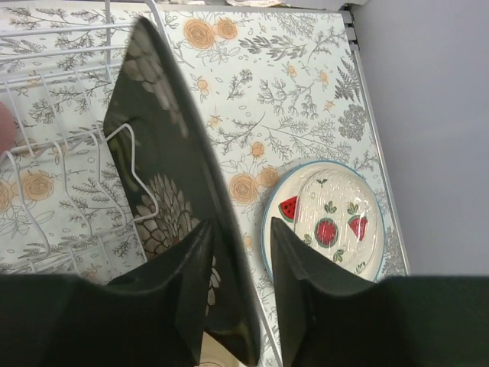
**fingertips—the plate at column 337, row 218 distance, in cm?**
30.9 cm in a straight line.

